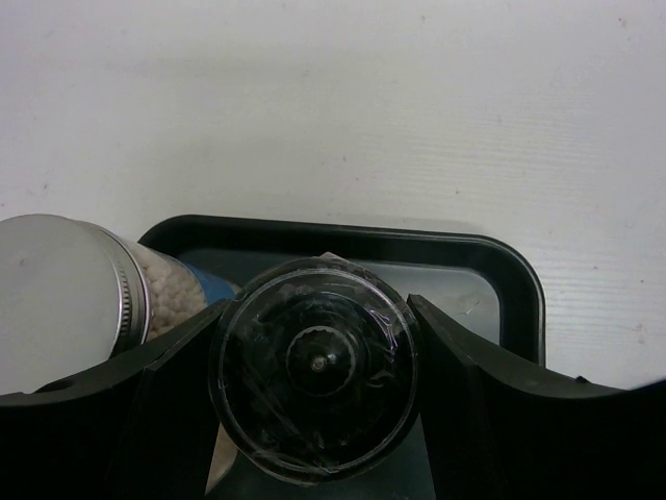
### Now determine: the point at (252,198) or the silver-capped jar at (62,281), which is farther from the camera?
point at (252,198)

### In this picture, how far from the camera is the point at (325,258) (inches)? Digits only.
4.8

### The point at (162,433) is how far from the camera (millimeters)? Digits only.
86

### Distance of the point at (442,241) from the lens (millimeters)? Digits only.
233

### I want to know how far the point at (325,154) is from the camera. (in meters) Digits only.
0.273

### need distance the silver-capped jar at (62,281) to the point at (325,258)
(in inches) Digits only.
2.8

